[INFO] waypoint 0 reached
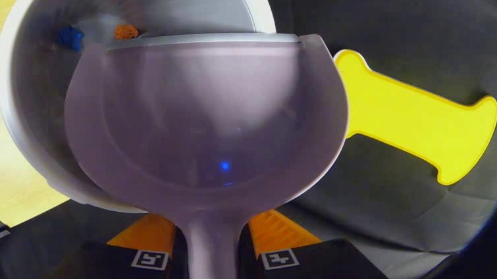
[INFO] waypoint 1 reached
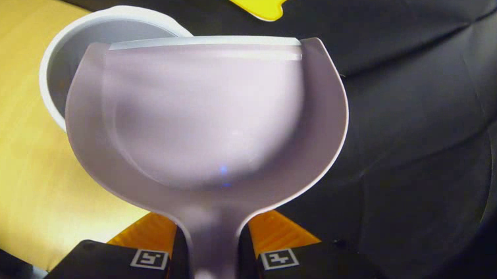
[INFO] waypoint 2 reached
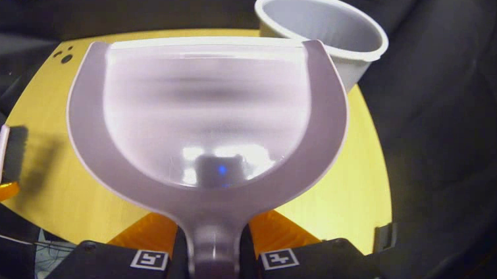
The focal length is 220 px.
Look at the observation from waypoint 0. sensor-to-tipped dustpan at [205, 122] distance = 6.3 inches
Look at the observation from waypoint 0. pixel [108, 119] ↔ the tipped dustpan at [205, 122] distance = 3.1 inches
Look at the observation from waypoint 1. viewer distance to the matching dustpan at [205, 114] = 6.3 inches
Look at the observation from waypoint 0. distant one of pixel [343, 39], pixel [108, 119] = Pixel [343, 39]
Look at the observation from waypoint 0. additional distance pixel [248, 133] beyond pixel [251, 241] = 2.7 inches
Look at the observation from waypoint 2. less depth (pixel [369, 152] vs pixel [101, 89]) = Pixel [101, 89]
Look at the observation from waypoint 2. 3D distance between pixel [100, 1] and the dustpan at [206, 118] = 26.1 inches
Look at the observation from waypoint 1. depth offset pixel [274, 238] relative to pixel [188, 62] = -2.1 inches
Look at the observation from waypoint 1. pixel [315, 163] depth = 5.5 inches
